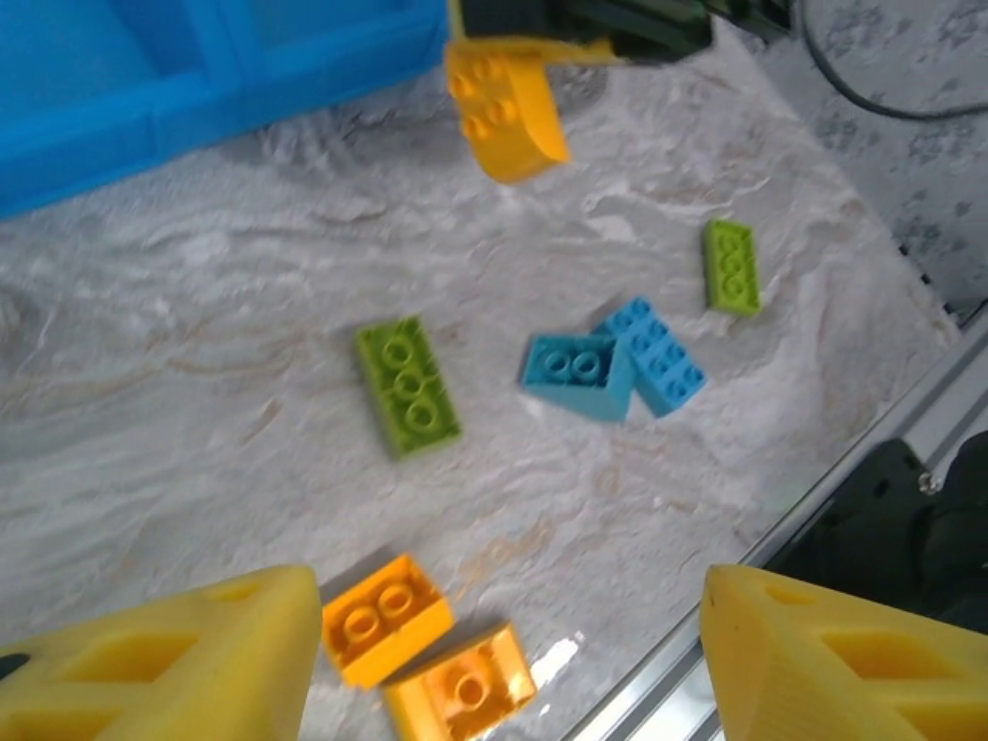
### Which side of the image has the blue studded plastic brick at pixel 667,382 in it, left or right?
right

### Suppose a robot must pull the blue studded plastic brick at pixel 667,382, not push it, so it lines up with the image centre. Which side of the blue studded plastic brick at pixel 667,382 should the gripper hold, left or right?
left

### Say someone nudges the bright blue bin at pixel 201,54 straight toward the middle of the picture. Would it slide right or left?
right

